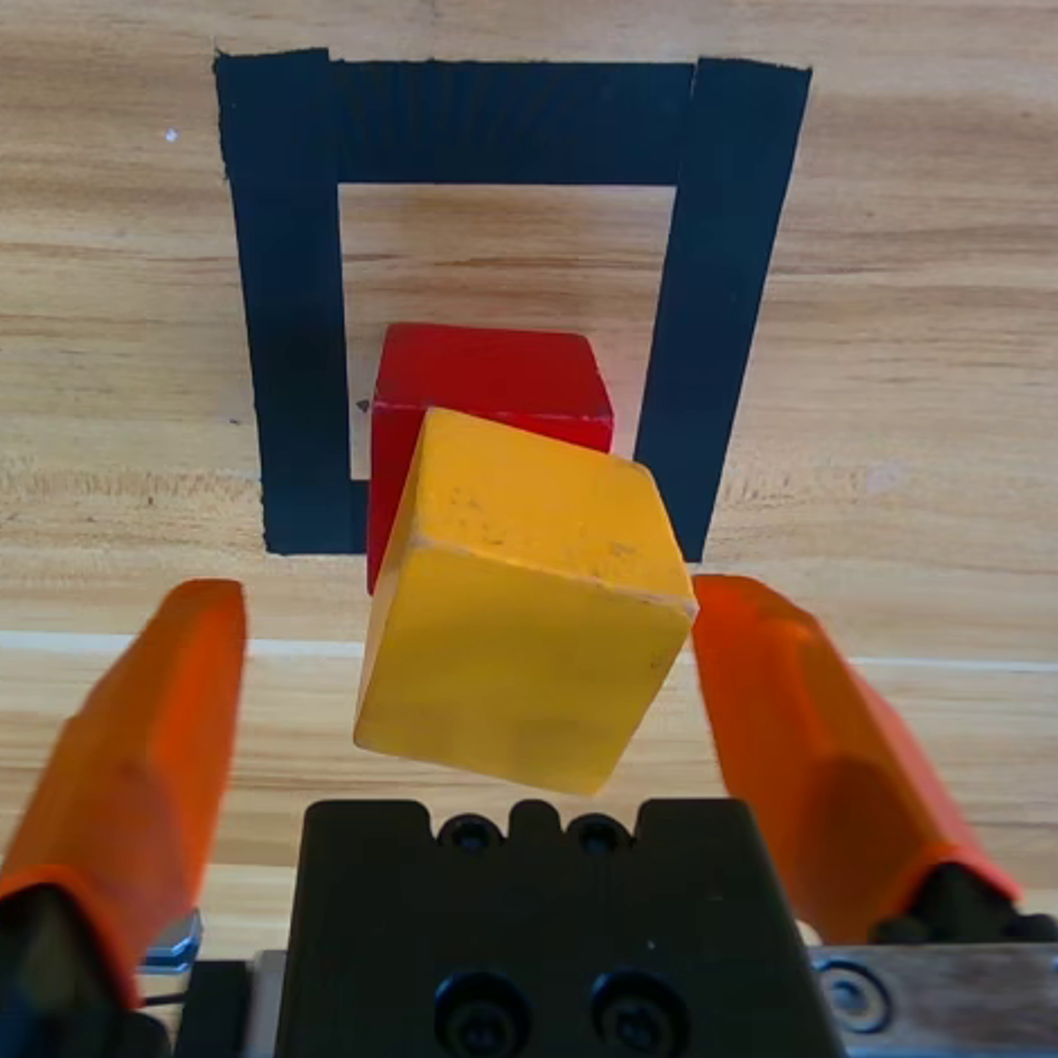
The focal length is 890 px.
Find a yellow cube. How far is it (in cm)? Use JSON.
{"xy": [532, 617], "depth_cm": 11.6}
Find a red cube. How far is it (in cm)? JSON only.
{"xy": [532, 381], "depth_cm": 15.5}
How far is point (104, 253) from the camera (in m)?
0.170
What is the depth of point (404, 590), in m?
0.115
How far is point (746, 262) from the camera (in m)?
0.168
